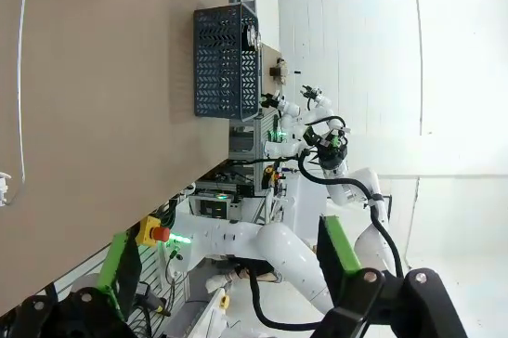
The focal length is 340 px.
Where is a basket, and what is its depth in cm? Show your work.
Pixel: (227, 66)
Endpoints: (226, 7), (227, 118)
Apparent span = √((227 − 226)² + (118 − 7)²) = 111 px
True span ≈ 27.5 cm
Distance = focal length × true span / apparent span = 340 × 27.5 / 111 = 84.2 cm
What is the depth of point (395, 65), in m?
3.779
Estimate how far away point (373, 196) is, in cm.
99.8
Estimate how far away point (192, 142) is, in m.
0.865
